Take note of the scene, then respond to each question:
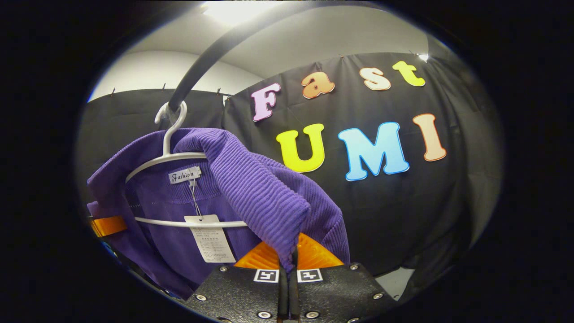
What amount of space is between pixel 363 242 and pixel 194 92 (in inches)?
76.63

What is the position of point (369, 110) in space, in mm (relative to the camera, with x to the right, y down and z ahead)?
(461, -353, 670)

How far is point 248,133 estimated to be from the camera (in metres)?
1.060

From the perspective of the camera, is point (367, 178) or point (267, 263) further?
point (367, 178)

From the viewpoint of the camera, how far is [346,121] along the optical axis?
0.738 meters

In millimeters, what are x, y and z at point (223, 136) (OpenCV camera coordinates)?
(-63, -31, 128)

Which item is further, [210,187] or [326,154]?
[326,154]

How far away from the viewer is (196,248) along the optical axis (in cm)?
13.1

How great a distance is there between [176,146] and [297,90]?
956 mm

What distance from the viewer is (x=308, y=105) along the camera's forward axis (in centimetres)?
84.7

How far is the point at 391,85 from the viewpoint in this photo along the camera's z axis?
57.9 centimetres

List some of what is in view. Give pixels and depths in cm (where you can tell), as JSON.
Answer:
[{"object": "rail", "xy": [202, 58]}, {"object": "hanger", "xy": [179, 157]}, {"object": "sweater", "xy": [251, 188], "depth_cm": 10.2}]

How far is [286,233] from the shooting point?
3.52 inches

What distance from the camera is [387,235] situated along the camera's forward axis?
63.4cm

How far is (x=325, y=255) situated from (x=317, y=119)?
84.7 centimetres

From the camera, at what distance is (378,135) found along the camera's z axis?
25.52 inches

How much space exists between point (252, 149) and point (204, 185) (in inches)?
36.39
